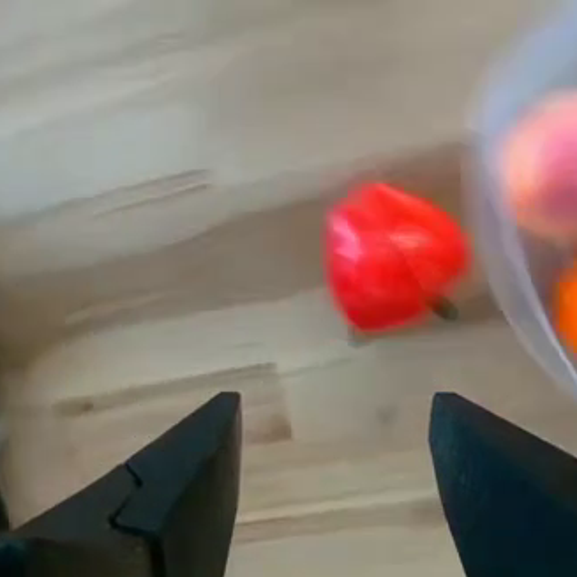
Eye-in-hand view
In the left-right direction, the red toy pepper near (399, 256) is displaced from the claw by 0.030 m right.
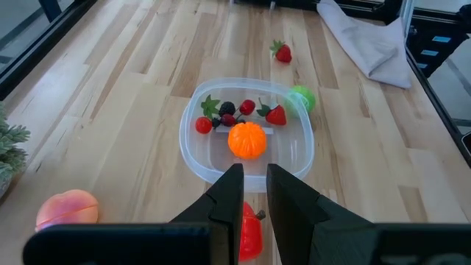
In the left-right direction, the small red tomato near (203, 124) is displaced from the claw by 0.060 m left.
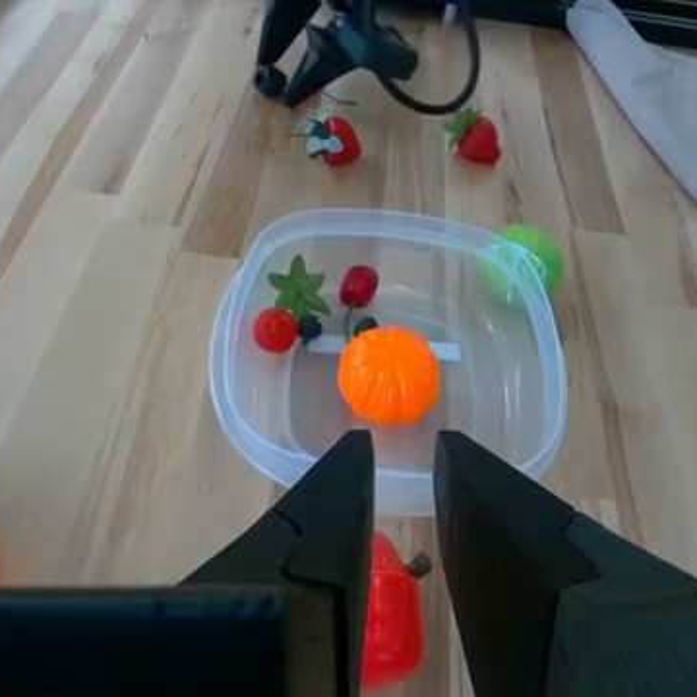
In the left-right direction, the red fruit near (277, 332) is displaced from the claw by 0.054 m left.
